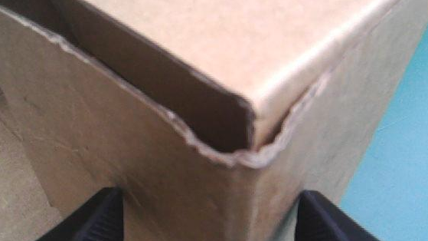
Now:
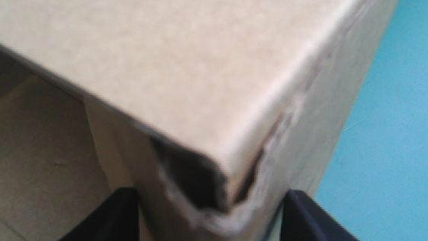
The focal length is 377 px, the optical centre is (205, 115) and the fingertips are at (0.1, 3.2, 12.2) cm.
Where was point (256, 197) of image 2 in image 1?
[281, 142]
